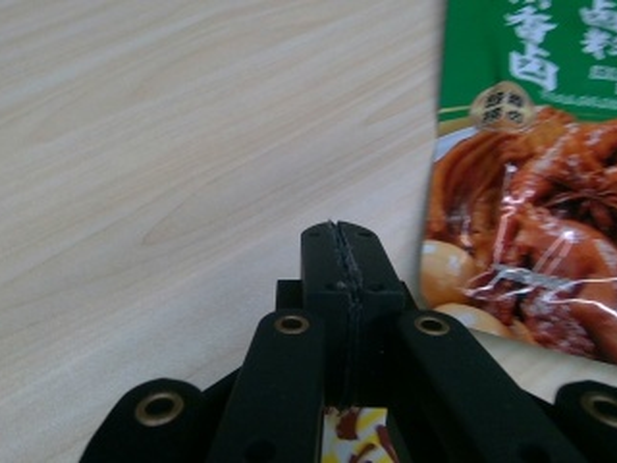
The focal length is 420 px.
How far from the camera would you say the surface at (172, 354) is? I need it in centimeters.

13.3 centimetres.

Quick one: depth of the surface at (39, 54)? I need it in centimeters.

19.2 centimetres.

Please give distance of the surface at (533, 147) from the surface at (39, 54). I need it in centimeters.

21.9 centimetres.

In this picture, how far from the camera is the surface at (348, 124)? I need it in centimeters.

17.6 centimetres.

Let me know the depth of the surface at (533, 147). I need it in centimeters.

15.8 centimetres.

